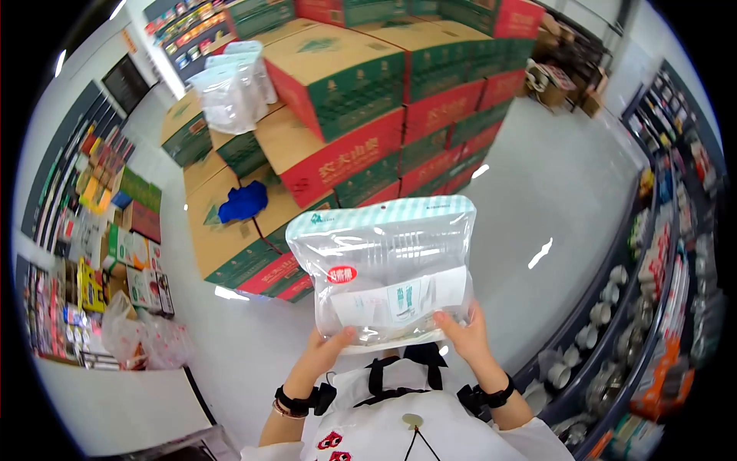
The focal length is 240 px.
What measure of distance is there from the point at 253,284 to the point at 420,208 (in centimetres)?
76.2

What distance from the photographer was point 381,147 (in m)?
0.698

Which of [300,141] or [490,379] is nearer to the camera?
[490,379]

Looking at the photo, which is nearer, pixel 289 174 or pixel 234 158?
pixel 289 174

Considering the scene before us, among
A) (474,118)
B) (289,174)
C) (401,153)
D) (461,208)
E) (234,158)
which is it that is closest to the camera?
(461,208)

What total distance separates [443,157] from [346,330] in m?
0.908

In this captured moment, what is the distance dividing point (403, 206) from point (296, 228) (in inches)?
6.17

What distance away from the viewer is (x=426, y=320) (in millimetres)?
331

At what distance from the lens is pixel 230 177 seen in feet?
2.390

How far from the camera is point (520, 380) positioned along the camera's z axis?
1.033 metres

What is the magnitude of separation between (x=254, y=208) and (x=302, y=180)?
215 millimetres

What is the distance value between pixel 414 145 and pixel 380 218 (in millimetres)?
570

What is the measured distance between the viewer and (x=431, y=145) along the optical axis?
0.859m

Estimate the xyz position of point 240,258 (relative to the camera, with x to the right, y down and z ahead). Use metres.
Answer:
(-0.424, 0.074, 0.671)

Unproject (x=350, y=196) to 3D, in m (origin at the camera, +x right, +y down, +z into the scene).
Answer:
(-0.078, -0.133, 0.801)

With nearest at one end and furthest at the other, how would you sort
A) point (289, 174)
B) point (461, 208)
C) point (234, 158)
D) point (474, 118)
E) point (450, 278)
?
1. point (450, 278)
2. point (461, 208)
3. point (289, 174)
4. point (234, 158)
5. point (474, 118)

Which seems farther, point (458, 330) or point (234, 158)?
point (234, 158)

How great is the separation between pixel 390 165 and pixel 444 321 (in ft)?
2.016

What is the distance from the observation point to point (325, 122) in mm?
490

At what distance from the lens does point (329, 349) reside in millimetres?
310

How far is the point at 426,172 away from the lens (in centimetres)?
101.6

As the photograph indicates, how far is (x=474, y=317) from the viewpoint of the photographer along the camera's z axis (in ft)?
1.077

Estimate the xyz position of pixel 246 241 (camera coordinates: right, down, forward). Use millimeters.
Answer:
(-396, 19, 665)
